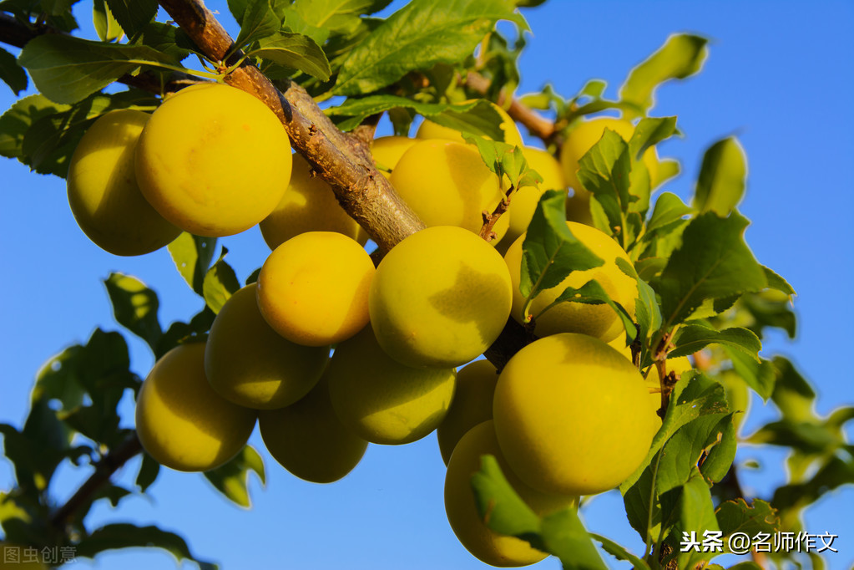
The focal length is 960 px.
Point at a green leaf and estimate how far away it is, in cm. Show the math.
Location: (81, 65)
Endpoints: (25, 67), (170, 60)
Size in the image = sqrt((170 - 25)**2 + (67 - 60)**2) = 145 px
Physical size ~ 4.2 cm
Distance = focal length * physical size / size in the image = 960 * 4.2 / 145 = 27.8 cm
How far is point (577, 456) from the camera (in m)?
0.244
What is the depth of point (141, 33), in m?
0.295
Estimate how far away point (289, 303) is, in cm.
27.2
